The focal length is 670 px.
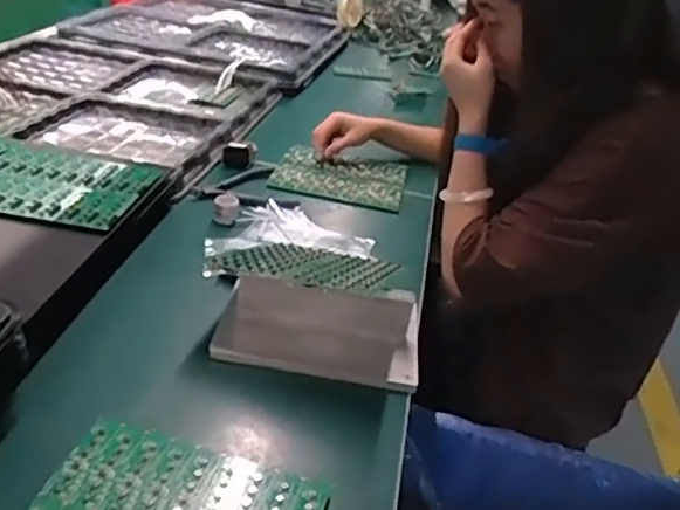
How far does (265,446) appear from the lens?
0.549 m

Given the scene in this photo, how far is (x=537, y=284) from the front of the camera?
2.647 ft

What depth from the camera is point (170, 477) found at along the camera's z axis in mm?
500

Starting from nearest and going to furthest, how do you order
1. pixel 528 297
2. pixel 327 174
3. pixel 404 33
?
pixel 528 297
pixel 327 174
pixel 404 33

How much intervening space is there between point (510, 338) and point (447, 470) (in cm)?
18.5

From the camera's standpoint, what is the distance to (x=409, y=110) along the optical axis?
144.8 cm

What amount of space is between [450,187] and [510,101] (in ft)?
0.451

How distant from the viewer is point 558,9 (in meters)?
0.832

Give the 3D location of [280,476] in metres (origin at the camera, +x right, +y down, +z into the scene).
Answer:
(-0.046, 0.171, 0.513)

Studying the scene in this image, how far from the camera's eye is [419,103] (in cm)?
145.9

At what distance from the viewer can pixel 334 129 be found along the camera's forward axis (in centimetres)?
105.4

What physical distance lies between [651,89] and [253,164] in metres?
0.555

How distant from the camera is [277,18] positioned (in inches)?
70.80

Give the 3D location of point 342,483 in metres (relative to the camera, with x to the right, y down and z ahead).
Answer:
(0.002, 0.176, 0.514)

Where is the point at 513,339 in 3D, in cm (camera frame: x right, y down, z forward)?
(21.9, 10.8, 86.2)

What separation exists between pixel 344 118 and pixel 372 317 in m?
0.468

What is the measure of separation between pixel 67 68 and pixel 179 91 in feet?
0.753

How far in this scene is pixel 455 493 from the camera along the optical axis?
0.853 meters

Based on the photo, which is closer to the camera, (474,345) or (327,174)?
(474,345)

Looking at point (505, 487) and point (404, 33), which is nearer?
point (505, 487)

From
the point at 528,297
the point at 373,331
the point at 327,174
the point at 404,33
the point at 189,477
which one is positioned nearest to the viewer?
the point at 189,477

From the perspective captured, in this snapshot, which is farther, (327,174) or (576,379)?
(327,174)

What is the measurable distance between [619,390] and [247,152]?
62.0 cm
